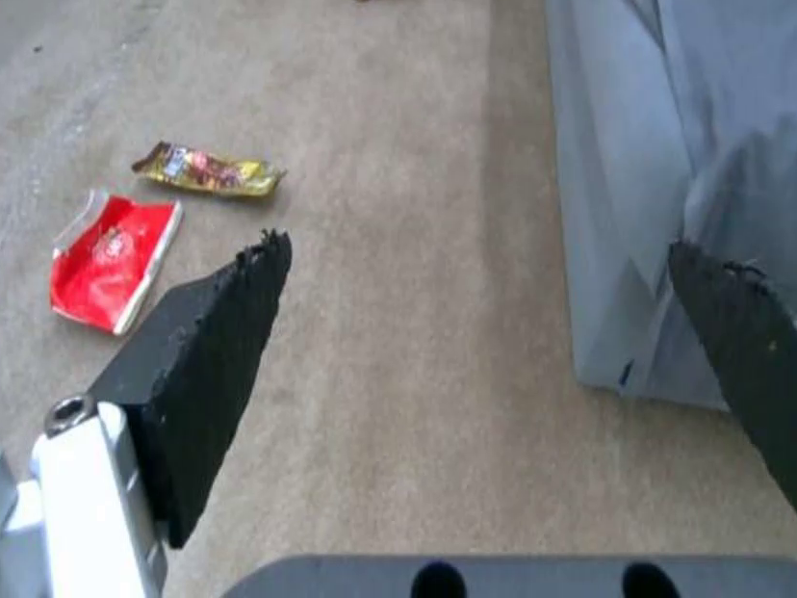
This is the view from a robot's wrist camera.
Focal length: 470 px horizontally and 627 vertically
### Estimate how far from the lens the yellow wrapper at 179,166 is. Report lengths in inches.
25.4in

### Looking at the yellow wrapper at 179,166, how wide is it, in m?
0.049m

